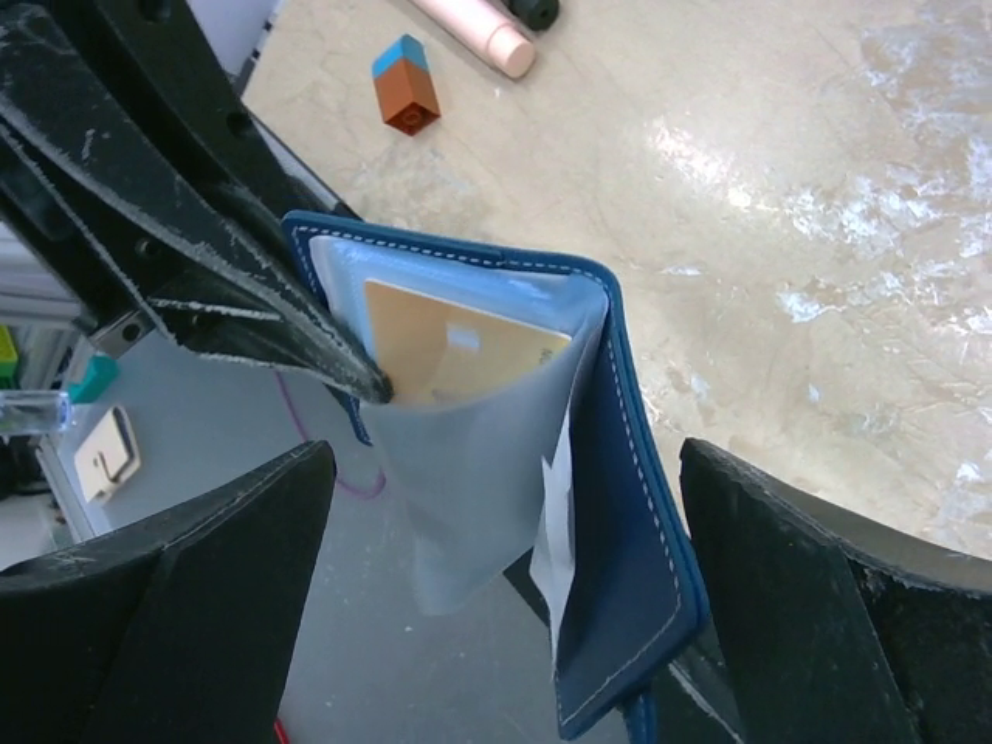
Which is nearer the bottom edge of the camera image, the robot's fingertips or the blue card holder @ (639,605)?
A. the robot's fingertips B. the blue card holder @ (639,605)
B. the blue card holder @ (639,605)
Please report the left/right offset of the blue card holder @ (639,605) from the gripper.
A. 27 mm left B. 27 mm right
B. 27 mm right
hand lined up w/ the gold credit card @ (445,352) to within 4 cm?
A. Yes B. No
A. Yes
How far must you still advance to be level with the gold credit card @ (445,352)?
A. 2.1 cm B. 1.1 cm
A. 2.1 cm
